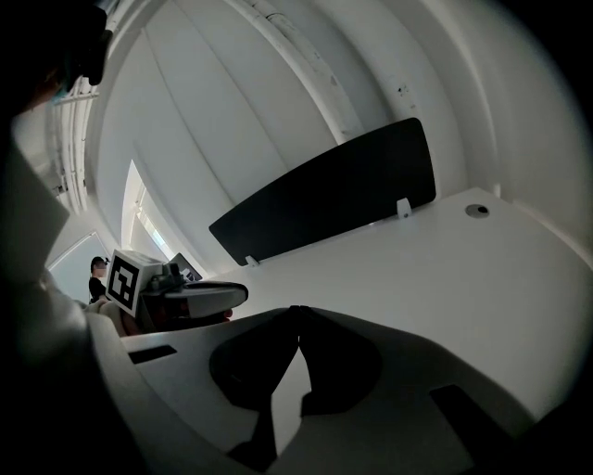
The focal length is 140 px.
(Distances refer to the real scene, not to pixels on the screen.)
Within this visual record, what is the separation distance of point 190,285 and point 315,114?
1.844 ft

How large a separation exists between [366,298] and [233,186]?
61.8 centimetres

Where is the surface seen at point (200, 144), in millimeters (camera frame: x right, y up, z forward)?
(-430, 406, 474)

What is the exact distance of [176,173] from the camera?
56.1cm

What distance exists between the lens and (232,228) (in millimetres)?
522

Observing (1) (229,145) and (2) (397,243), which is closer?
(2) (397,243)

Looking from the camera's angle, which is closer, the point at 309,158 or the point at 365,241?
the point at 365,241

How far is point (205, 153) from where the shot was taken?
494 millimetres

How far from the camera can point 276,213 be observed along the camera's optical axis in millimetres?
447

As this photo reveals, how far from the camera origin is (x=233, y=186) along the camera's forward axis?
55.4 centimetres

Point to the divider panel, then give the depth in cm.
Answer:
(324, 199), 39.1 cm

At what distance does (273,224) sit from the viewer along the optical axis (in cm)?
47.3

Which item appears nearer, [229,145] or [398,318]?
[398,318]

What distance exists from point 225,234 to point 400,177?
0.64 metres

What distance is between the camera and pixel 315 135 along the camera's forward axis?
1.347 ft

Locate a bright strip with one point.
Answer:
(157,238)

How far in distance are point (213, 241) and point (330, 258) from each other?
685 mm

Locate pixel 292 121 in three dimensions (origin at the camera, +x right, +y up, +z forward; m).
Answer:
(-0.021, 0.392, 0.395)

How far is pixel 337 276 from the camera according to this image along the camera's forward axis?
340 mm
